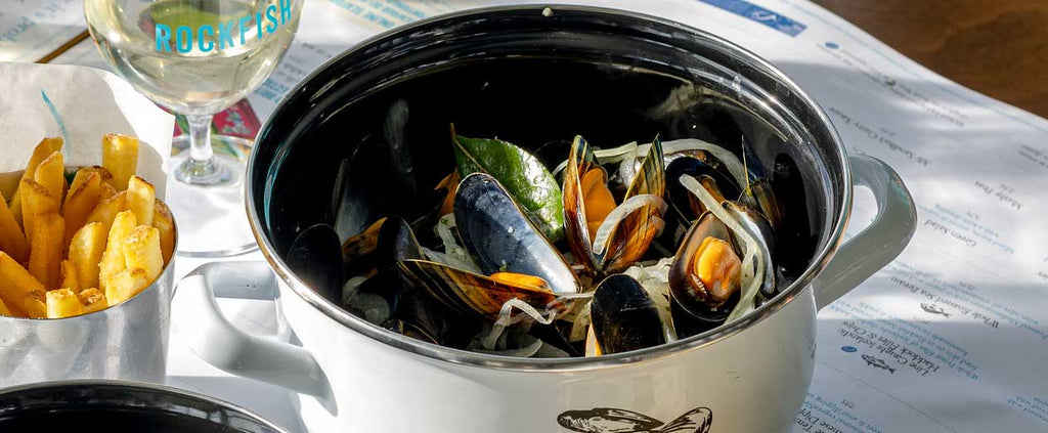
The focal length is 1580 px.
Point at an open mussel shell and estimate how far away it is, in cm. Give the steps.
Position in the image: (472, 290)
Edges: (400, 268), (562, 306)
Size in pixels = sqrt((562 - 400)^2 + (306 - 268)^2) = 166 px
Physical size ≈ 5.3 cm
Distance from the camera = focal length * physical size / size in pixels = 1580 * 5.3 / 166 = 50.4 cm
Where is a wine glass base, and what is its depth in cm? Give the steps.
Position in the image: (212, 206)
Edges: (212, 135), (213, 256)
Size in pixels = sqrt((213 - 212)^2 + (256 - 135)^2) = 121 px
Physical size ≈ 5.2 cm
Distance from the camera = focal length * physical size / size in pixels = 1580 * 5.2 / 121 = 67.9 cm
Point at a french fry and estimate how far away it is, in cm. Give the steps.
Position in the image: (32, 171)
Edges: (11, 213), (53, 137)
Size in pixels = sqrt((53 - 11)^2 + (213 - 137)^2) = 87 px
Physical size ≈ 3.1 cm
Distance from the camera = focal length * physical size / size in pixels = 1580 * 3.1 / 87 = 56.3 cm
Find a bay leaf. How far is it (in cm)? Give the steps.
Position in the image: (515, 178)
Edges: (451, 127), (563, 217)
Size in pixels = sqrt((563 - 451)^2 + (217 - 127)^2) = 144 px
Physical size ≈ 5.2 cm
Distance from the camera = focal length * physical size / size in pixels = 1580 * 5.2 / 144 = 57.1 cm
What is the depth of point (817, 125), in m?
0.528
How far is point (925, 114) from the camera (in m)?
0.738
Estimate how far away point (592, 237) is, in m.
0.549
